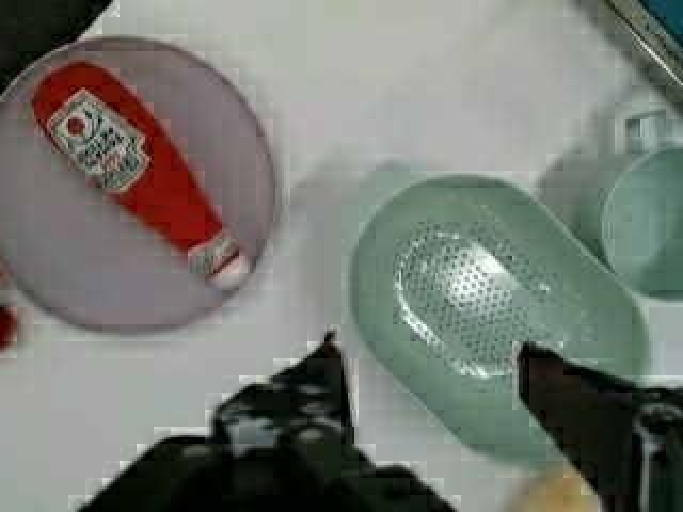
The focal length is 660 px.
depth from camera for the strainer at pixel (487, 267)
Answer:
21.7 inches, roughly.
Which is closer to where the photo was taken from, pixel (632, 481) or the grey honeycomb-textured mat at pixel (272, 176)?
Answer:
I don't see the grey honeycomb-textured mat anywhere in the frame.
